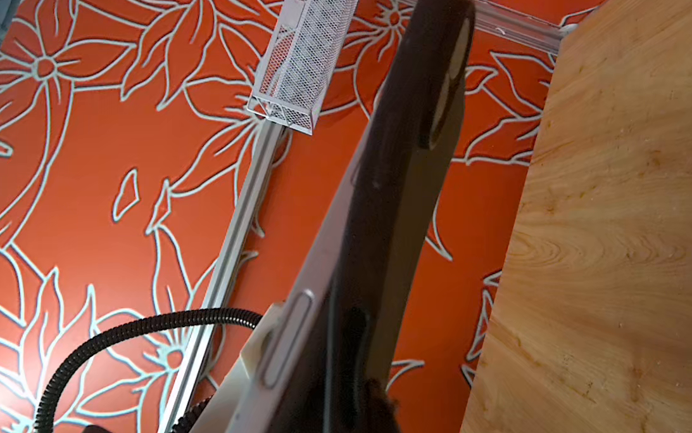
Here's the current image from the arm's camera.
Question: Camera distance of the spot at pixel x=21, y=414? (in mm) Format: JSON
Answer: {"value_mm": 720}

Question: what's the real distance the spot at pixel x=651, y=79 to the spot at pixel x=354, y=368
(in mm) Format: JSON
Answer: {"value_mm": 492}

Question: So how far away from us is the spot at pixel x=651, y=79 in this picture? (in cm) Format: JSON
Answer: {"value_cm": 42.2}

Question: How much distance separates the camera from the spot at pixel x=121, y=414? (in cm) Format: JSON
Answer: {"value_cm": 72.0}

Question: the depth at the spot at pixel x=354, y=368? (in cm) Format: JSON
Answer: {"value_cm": 7.6}

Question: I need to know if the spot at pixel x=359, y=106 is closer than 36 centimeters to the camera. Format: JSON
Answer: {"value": false}

